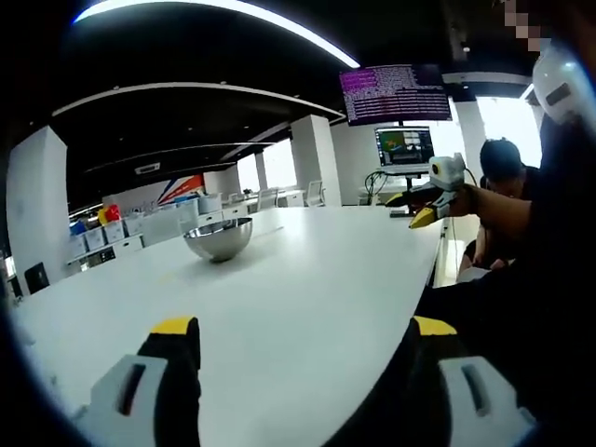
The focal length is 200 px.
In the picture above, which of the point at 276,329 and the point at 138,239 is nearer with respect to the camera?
the point at 276,329

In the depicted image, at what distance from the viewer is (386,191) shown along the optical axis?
7.481 ft

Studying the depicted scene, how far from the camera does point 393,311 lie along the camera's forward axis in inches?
8.35

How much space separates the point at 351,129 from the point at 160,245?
5071mm

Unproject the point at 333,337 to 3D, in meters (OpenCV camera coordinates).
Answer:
(0.032, 0.122, 0.192)

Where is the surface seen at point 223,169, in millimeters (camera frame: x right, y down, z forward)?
(-2894, -2047, 6293)

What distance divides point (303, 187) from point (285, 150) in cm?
143.1

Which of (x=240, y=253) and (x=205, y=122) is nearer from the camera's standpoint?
(x=240, y=253)

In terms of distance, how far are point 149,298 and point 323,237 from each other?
1.618ft

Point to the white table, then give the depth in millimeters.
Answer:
[307,279], 337 millimeters

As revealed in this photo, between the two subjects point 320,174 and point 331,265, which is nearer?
point 331,265

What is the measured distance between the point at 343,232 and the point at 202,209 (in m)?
2.374

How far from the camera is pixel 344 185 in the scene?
5.216 meters

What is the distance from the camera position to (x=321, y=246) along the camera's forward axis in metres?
0.502

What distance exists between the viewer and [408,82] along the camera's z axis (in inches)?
28.97

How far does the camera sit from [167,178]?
5.919m

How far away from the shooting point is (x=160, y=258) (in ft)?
1.971

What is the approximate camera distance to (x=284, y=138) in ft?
17.393
